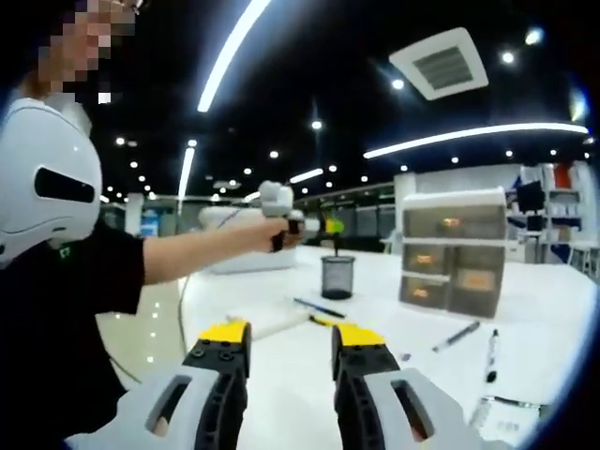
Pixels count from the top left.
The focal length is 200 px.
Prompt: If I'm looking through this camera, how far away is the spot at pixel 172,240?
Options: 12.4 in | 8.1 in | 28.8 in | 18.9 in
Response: 12.4 in

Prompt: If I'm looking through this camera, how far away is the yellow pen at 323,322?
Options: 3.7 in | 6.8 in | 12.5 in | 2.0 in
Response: 12.5 in

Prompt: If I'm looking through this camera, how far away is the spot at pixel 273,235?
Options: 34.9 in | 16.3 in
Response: 16.3 in

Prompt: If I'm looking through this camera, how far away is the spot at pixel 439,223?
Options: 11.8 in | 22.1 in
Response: 11.8 in

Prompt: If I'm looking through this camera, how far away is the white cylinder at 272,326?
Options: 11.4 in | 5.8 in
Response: 11.4 in

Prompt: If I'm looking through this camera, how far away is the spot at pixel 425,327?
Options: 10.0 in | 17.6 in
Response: 10.0 in

